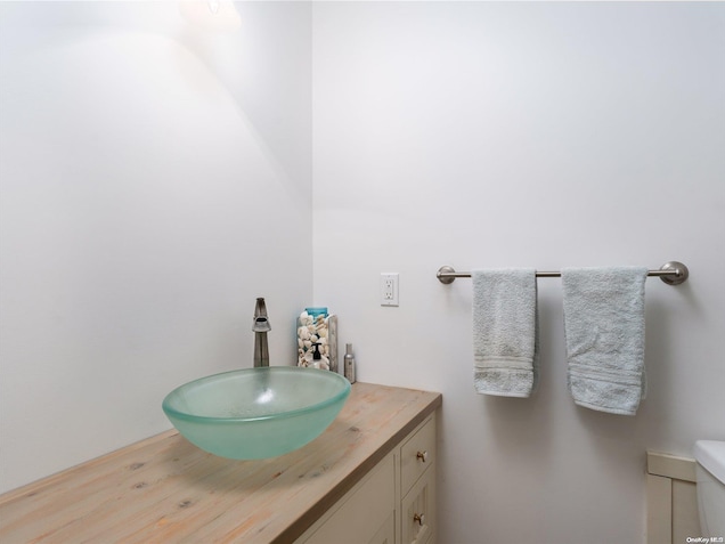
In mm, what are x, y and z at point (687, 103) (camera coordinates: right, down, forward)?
(855, -444, 1089)

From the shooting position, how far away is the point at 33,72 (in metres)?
0.78

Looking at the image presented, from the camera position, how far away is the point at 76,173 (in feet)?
2.79

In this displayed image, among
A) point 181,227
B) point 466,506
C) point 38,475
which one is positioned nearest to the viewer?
point 38,475

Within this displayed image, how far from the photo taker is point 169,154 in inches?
41.1

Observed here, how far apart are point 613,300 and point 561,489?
593 millimetres

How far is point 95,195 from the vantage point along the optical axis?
88 cm

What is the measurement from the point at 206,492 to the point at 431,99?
50.6 inches

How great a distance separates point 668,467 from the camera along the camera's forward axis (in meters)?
1.08

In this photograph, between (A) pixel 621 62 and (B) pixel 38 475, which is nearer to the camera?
(B) pixel 38 475

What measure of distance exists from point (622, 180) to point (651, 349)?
0.47 m

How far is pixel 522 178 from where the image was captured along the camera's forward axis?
4.17 feet

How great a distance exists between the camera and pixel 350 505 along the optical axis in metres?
0.85

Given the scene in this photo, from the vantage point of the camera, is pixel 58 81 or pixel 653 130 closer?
pixel 58 81

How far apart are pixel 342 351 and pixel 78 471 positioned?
34.6 inches

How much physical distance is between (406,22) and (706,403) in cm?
145

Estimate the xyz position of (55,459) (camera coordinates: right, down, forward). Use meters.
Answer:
(-0.61, 0.37, 0.82)

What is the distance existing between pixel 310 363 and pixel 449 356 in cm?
47

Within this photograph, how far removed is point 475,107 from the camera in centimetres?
133

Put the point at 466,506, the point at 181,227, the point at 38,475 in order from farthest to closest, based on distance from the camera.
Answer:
the point at 466,506
the point at 181,227
the point at 38,475

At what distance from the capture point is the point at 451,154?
137 centimetres

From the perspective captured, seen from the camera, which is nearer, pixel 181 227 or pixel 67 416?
pixel 67 416

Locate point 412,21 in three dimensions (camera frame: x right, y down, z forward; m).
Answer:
(0.17, -0.86, 1.42)
